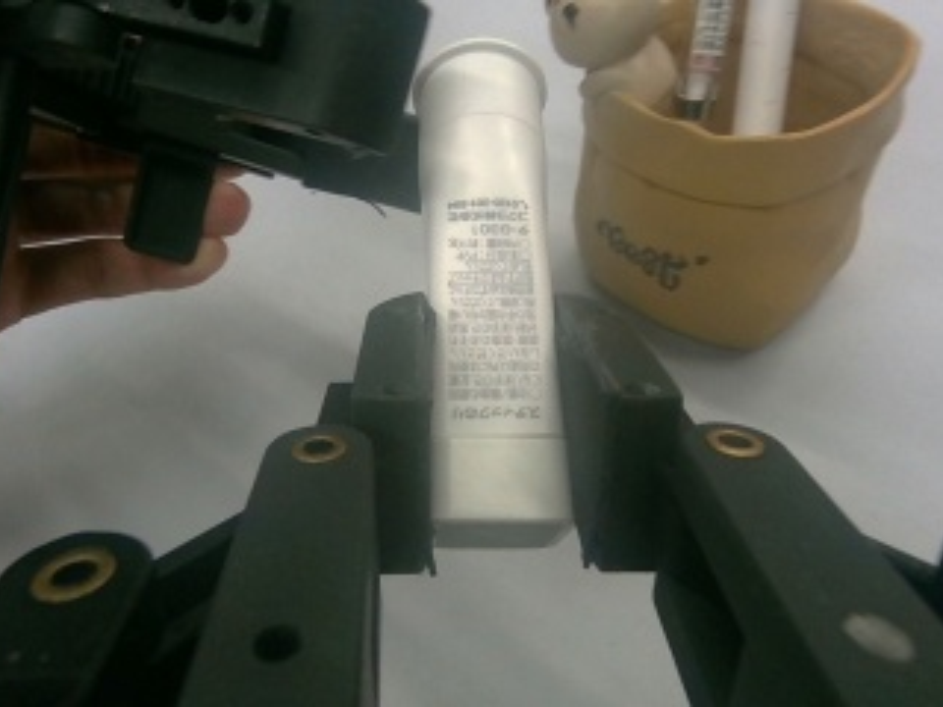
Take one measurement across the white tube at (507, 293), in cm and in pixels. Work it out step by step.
Actual size: about 1.6 cm
Opposite edges: (432, 297), (549, 291)
Size in pixels = sqrt((549 - 432)^2 + (297 - 291)^2) = 117 px
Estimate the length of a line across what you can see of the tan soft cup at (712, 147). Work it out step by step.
Actual size: about 7.3 cm
Opposite edges: (589, 103), (861, 200)
Size in pixels = sqrt((861 - 589)^2 + (200 - 103)^2) = 289 px
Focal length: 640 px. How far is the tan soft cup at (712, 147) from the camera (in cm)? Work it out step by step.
Depth = focal length * actual size / size in pixels = 640 * 7.3 / 289 = 16.2 cm
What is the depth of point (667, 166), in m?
0.158
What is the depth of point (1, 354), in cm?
27.6
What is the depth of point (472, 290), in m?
0.089
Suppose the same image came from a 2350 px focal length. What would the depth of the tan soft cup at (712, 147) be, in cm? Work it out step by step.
Depth = focal length * actual size / size in pixels = 2350 * 7.3 / 289 = 59.4 cm
